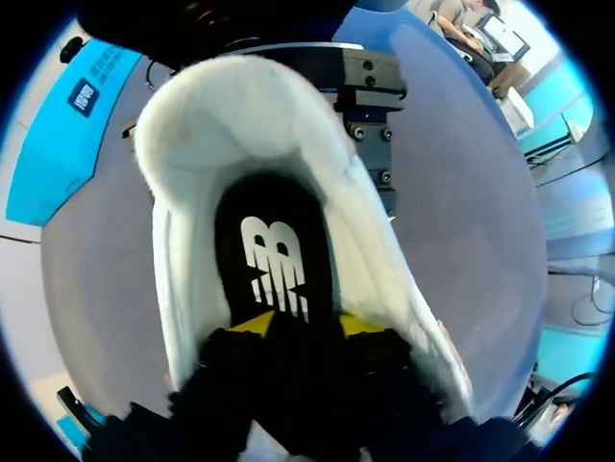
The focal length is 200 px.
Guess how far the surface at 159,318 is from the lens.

about 13.2 centimetres

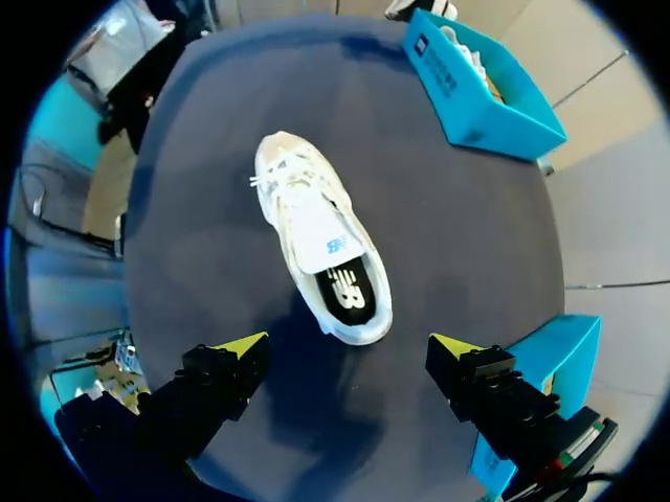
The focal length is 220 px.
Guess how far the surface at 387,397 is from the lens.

about 28.9 centimetres

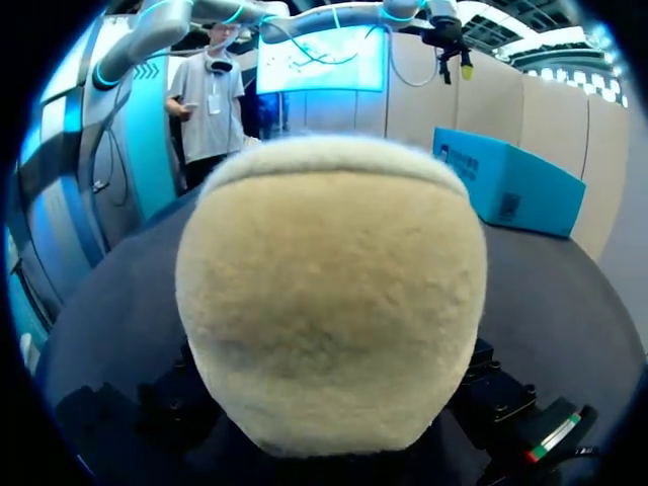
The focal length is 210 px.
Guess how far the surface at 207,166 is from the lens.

about 96.7 centimetres

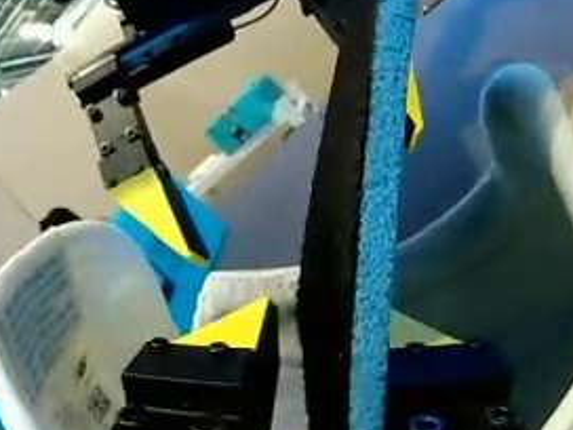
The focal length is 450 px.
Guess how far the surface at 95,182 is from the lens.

about 242.7 centimetres

